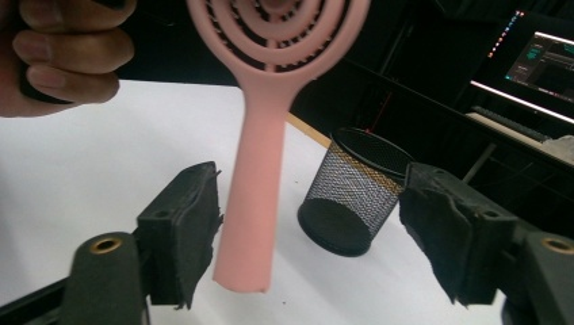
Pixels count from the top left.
Between the spot at pixel (226, 140) and the spot at pixel (501, 57), what's closest to the camera?
spot at pixel (226, 140)
What distance separates the spot at pixel (532, 188) from the camera in inches? No need to be exact. Number only.
57
From this vantage point, how far off is the spot at pixel (397, 299) in inches? No need to be exact. Number only.
10
Give me the range from the camera to the spot at pixel (60, 27). Use inches. No need to be exact. Number only.
5
Which is nearer in depth, the spot at pixel (509, 159) or the spot at pixel (257, 263)?
spot at pixel (257, 263)
The spot at pixel (60, 27) is how far from the spot at pixel (509, 159) in inches? No need to be exact. Number only.
71
